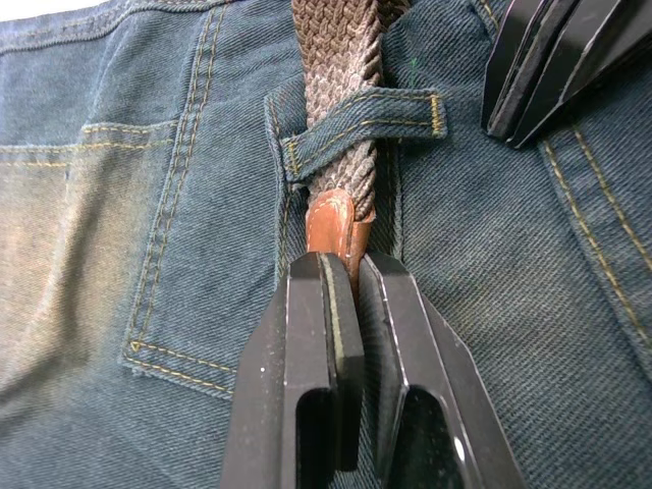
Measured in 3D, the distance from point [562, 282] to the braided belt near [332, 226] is 54 millimetres.
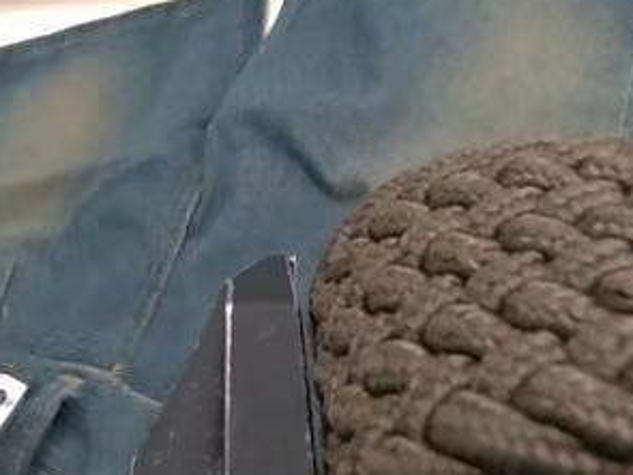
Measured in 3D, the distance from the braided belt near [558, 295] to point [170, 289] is 302 millimetres.
